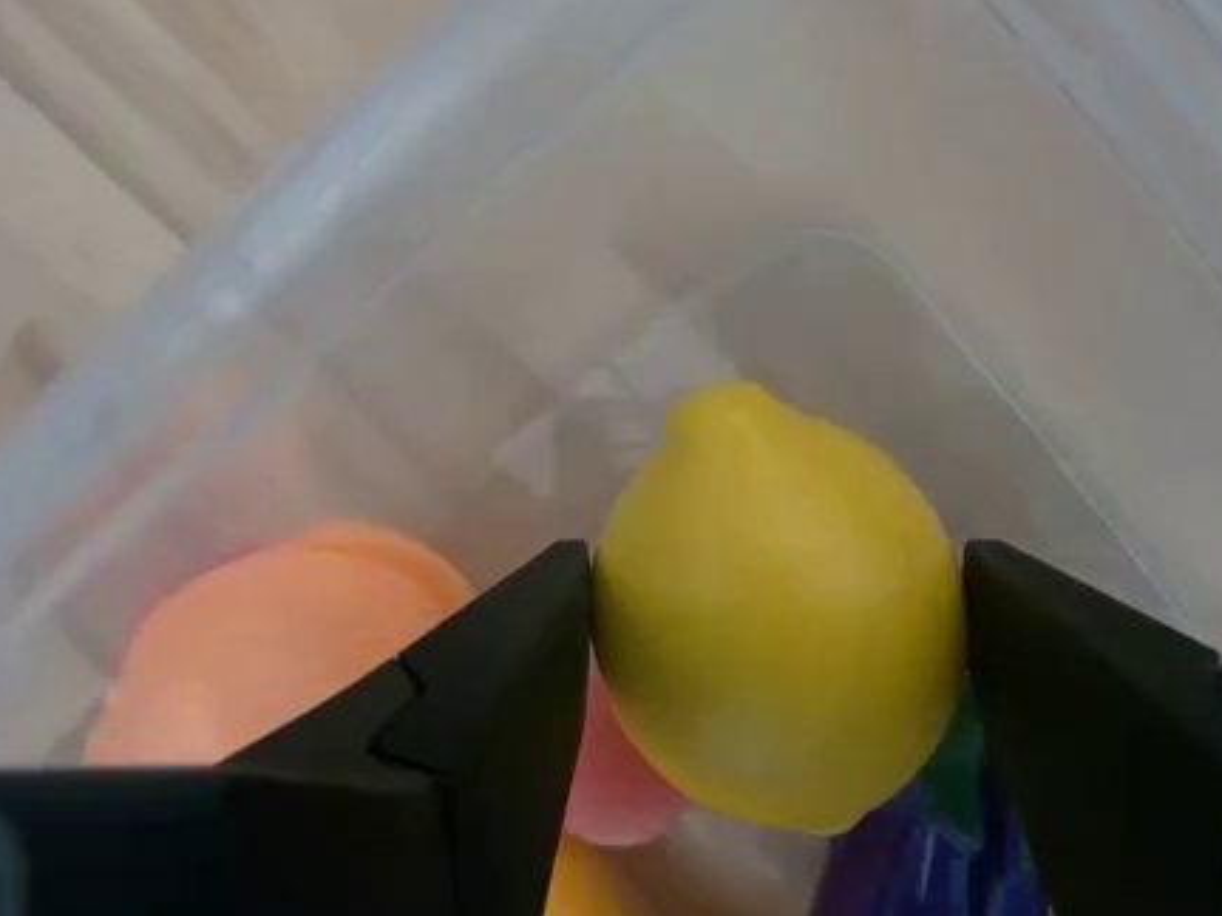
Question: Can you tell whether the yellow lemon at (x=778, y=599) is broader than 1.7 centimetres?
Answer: yes

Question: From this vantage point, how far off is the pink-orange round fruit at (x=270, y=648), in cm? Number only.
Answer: 10.8

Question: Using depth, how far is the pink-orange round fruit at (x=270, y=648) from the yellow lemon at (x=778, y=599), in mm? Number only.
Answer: 62

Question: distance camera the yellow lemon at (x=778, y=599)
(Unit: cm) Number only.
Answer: 9.1

